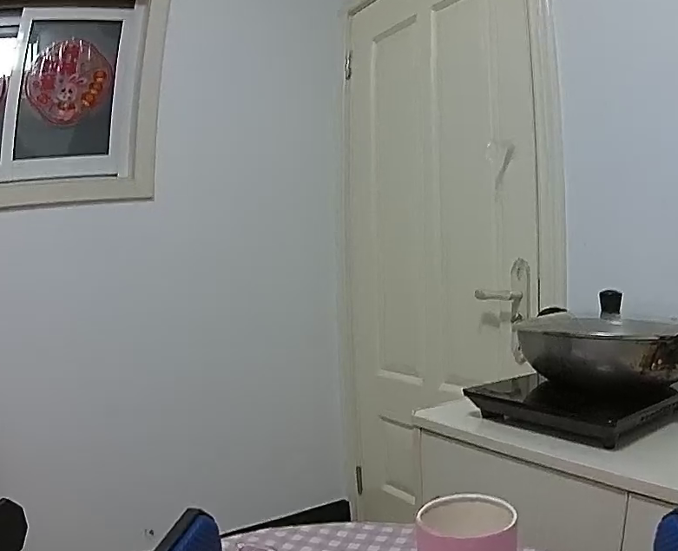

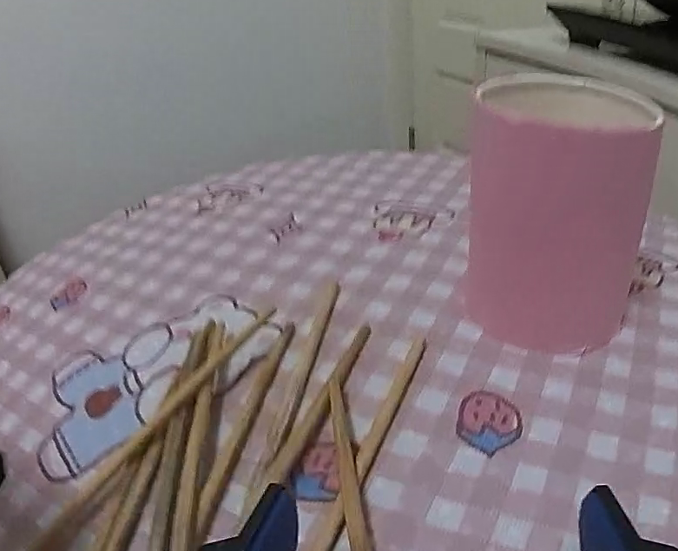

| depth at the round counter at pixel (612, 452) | 176 mm |
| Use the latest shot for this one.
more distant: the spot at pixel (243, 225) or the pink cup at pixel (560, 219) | The spot at pixel (243, 225) |
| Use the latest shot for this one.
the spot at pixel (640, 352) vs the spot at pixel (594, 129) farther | The spot at pixel (640, 352) |
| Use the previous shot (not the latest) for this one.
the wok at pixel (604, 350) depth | 666 mm |
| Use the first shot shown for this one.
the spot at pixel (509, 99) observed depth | 1256 mm |
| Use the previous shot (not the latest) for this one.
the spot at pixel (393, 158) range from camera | 1675 mm |
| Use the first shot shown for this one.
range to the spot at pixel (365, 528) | 578 mm |
